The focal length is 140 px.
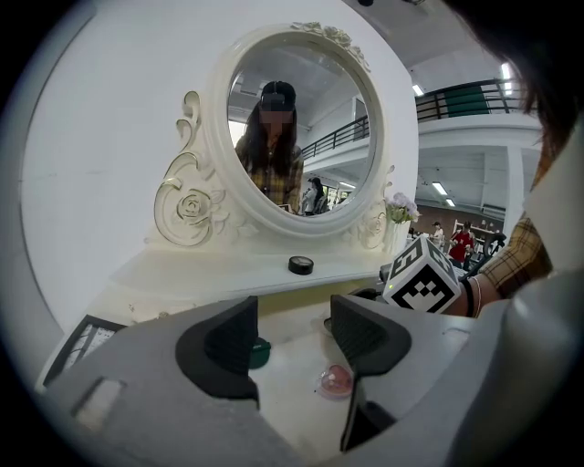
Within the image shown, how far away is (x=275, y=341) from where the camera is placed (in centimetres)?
18.9

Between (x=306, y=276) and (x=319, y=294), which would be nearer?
(x=306, y=276)

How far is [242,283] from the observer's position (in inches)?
7.64

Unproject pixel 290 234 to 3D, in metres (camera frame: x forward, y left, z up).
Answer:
(0.313, 0.007, -0.009)

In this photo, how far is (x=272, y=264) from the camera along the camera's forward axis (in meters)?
0.272

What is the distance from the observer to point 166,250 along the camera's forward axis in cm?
21.7

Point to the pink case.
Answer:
(335,382)

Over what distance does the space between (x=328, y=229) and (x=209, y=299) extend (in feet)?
0.969

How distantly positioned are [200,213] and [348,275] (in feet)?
1.045

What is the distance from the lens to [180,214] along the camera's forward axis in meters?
0.210

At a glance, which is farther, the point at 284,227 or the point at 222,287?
the point at 284,227

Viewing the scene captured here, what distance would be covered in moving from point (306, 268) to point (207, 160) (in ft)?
0.905

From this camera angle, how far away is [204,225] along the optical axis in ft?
0.797

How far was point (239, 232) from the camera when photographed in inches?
11.05

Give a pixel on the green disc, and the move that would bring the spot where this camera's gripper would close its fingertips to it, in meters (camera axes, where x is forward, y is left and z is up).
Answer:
[262, 353], offset (0.048, 0.053, -0.125)

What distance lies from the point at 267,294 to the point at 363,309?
16.8 centimetres

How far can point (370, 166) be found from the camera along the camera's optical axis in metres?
0.398

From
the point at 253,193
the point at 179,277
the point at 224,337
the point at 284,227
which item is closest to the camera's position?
the point at 224,337

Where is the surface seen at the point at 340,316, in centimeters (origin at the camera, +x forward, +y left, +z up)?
(7.6, -3.0, -5.4)
